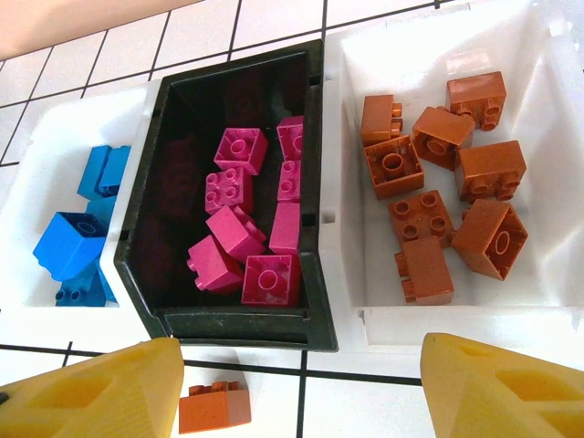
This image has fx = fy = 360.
The scene depth at the surface at (561,59) is 17 centimetres.
The distance from the surface at (459,184) to the surface at (157,322) is 20 centimetres.
The surface at (389,113) lies at roughly 24 centimetres from the camera.
From the camera's viewpoint, the closer of the surface at (459,184) and the surface at (550,383) is the surface at (550,383).
